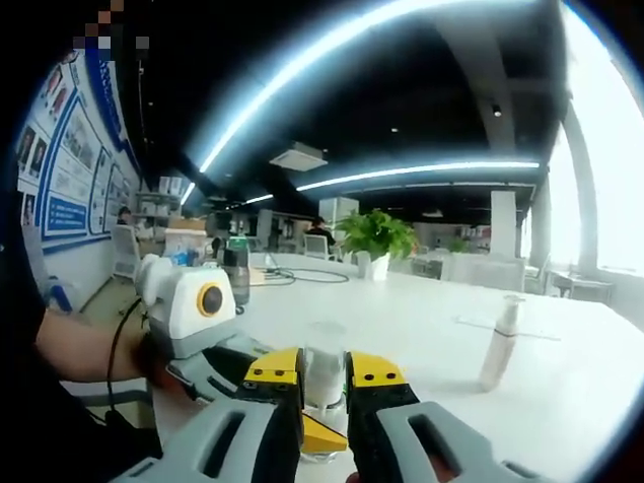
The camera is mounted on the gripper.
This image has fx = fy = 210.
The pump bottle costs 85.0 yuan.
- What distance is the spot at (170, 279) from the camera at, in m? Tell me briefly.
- Approximately 0.133 m.
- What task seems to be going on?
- Handling a clear container with a gripper
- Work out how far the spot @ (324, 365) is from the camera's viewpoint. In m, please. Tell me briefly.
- Estimated at 0.107 m.
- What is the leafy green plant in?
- A white pot
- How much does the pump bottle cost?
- The pump bottle costs 85.0 yuan.
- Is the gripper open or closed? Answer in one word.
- Closed
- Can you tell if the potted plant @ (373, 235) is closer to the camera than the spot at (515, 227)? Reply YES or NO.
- YES
